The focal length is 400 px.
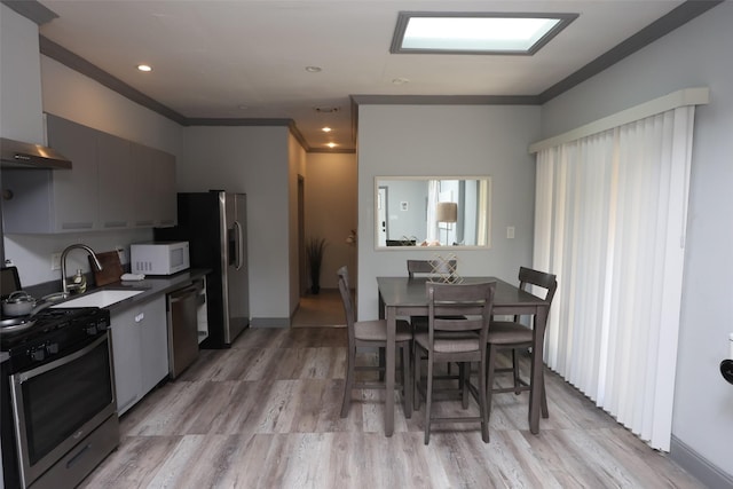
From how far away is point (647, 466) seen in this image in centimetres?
232

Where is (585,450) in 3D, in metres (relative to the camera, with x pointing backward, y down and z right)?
(-2.48, 1.28, 1.37)

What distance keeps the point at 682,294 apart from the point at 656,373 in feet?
1.65

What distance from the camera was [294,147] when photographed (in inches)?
225

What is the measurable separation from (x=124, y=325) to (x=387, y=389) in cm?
181

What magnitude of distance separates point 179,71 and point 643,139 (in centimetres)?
346

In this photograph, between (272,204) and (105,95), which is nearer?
(105,95)

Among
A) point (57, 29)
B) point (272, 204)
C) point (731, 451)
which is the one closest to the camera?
point (731, 451)

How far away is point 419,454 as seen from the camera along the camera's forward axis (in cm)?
245

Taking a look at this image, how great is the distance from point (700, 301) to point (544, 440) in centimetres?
124

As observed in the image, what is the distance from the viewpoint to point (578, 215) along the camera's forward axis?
3229 millimetres

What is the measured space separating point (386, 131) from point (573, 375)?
2820 mm

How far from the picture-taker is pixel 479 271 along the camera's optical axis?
13.8 ft

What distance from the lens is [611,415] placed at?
9.36ft

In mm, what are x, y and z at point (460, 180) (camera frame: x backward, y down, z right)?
(-4152, -669, 985)

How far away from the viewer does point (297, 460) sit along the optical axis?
2.38 meters

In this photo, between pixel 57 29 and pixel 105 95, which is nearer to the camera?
pixel 57 29

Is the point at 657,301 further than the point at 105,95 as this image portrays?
No

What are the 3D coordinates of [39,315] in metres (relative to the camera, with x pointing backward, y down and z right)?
(-2.14, 0.38, -1.75)

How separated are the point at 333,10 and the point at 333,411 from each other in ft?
8.78

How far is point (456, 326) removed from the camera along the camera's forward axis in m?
2.51

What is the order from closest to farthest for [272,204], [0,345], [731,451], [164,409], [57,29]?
[0,345], [731,451], [57,29], [164,409], [272,204]

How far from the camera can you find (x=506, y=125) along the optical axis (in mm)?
4121
